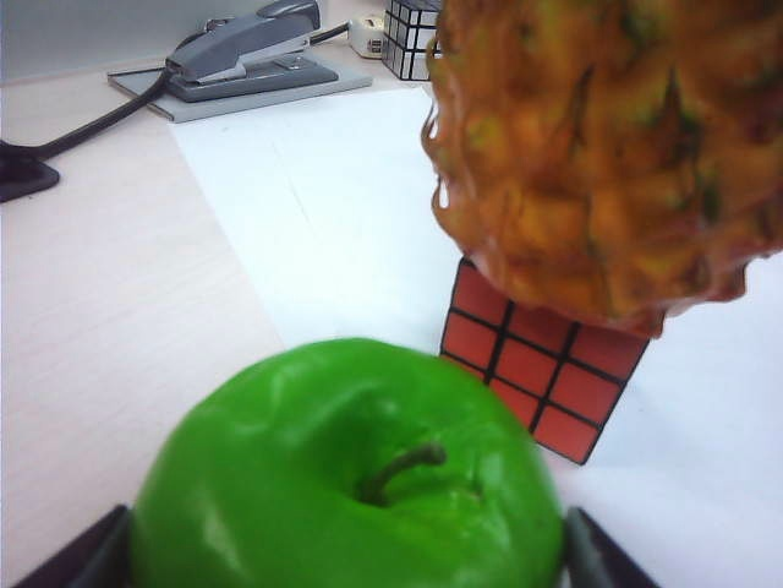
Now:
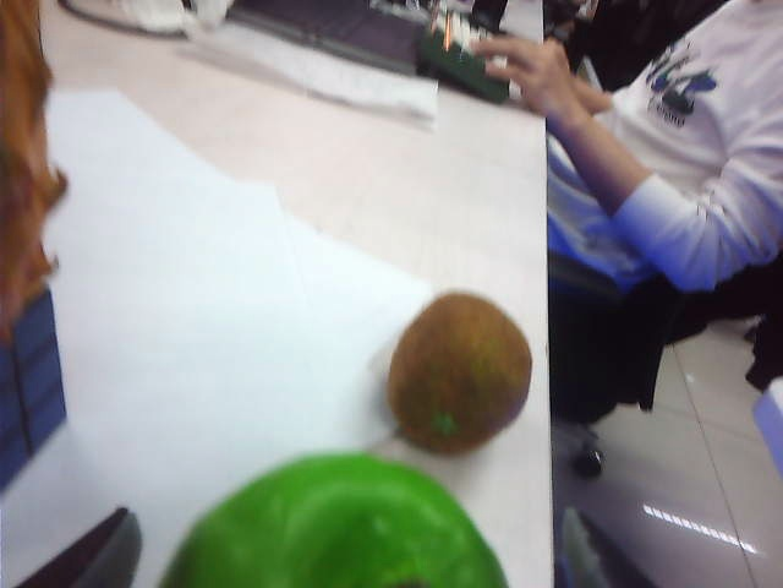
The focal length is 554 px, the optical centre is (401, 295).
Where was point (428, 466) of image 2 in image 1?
out of view
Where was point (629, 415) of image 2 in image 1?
out of view
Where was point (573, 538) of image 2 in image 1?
on the gripper
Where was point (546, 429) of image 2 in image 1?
out of view
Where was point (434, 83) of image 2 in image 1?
out of view
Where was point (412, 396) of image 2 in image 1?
out of view
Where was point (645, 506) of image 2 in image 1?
out of view
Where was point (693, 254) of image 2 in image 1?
out of view
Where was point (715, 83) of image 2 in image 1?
out of view
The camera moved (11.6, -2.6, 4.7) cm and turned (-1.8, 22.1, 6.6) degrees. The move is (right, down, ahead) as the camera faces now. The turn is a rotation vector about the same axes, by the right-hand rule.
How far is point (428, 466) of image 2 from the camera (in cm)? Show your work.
In image 1: out of view, so can't triangulate
Estimated depth ≈ 22.1 cm
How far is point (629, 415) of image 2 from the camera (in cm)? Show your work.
In image 1: out of view, so can't triangulate
Estimated depth ≈ 150.3 cm
